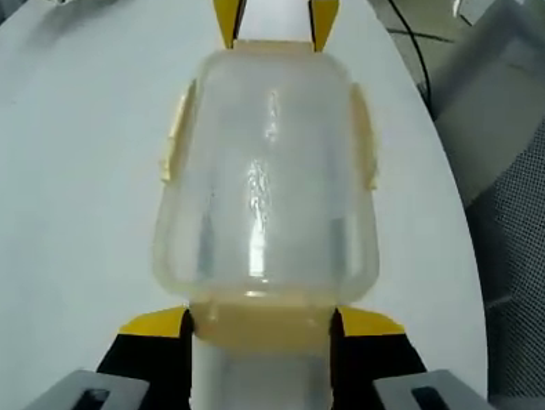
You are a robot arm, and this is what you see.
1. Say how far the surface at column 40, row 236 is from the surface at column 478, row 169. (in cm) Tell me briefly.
About 46.8 cm, straight-line.
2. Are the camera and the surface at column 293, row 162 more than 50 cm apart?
No
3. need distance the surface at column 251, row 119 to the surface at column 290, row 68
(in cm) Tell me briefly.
Looks like 6.3 cm.
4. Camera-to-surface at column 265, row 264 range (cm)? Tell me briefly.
18.0 cm, roughly.
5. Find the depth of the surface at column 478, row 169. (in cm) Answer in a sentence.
Its depth is about 26.0 cm.
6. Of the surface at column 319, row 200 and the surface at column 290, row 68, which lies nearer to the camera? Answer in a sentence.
The surface at column 319, row 200 is the nearer one.
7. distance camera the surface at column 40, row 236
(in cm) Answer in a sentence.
Its depth is about 23.0 cm.
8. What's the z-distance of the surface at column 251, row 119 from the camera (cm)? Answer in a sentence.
Its depth is about 21.7 cm.
